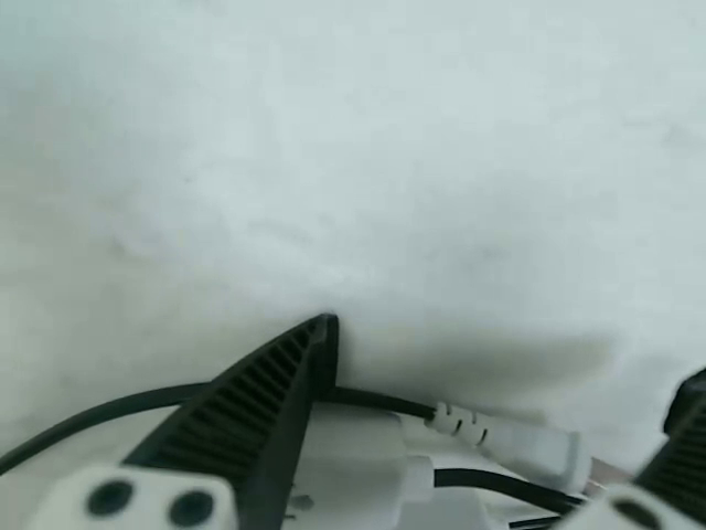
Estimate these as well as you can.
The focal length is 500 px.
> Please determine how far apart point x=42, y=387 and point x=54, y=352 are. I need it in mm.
13 millimeters
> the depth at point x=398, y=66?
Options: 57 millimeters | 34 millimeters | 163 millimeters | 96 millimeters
96 millimeters
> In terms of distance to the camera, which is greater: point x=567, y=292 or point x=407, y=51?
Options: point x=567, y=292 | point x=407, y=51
point x=567, y=292
